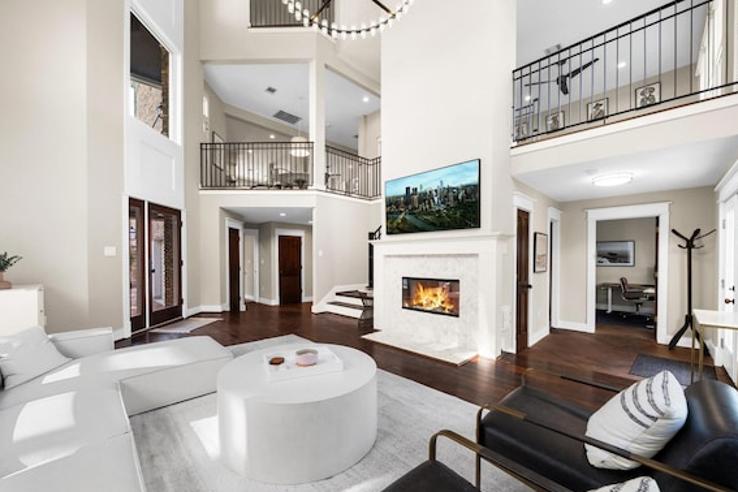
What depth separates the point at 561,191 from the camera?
5052 millimetres

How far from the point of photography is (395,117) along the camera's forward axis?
5.00m

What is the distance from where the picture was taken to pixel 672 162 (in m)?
3.57

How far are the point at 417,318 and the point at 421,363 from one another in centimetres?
107

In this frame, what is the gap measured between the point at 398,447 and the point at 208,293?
569 centimetres

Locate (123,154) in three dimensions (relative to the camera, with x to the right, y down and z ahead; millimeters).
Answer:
(-3638, -1346, 4439)

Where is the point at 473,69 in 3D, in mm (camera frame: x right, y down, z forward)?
(1286, -2213, 4113)

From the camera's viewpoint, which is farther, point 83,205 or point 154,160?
point 154,160

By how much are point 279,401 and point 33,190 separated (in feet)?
14.6

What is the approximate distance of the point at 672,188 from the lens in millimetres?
4838

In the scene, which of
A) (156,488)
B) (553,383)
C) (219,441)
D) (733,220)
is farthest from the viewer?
(733,220)

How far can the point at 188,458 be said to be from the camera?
1850 mm

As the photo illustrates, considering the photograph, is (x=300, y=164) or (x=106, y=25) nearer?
(x=106, y=25)

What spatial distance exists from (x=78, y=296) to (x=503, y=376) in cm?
529

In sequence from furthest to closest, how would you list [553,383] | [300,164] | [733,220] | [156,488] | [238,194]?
[300,164] > [238,194] > [733,220] > [553,383] > [156,488]

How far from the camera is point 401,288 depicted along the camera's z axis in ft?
16.2

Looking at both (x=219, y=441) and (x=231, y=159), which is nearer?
(x=219, y=441)

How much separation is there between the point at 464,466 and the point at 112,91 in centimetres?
600

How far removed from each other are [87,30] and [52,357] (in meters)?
4.30

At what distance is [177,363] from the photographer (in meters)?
2.51

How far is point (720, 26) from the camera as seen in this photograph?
13.5ft

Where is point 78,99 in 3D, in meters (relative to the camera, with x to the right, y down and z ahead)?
(-3.82, -1.92, 3.95)

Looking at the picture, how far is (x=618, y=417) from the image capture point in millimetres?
1372
